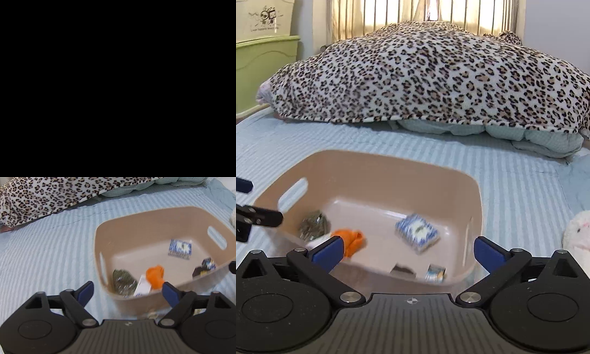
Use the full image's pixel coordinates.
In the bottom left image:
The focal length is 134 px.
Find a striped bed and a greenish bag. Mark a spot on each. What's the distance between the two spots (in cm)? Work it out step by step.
Striped bed: at (44, 249), depth ≈ 40.9 cm
Greenish bag: at (124, 281), depth ≈ 29.4 cm
Gap across the image ≈ 30.0 cm
Depth gap = 40.9 - 29.4 = 11.5 cm
Distance = √(gap across the image² + depth gap²) = √(30.0² + 11.5²) = 32.1 cm
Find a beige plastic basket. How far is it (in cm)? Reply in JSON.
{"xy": [191, 219], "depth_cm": 34.7}
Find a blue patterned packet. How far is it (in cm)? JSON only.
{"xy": [180, 247], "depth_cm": 35.0}
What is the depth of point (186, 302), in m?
0.078
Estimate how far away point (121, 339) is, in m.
0.048
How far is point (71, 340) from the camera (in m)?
0.044
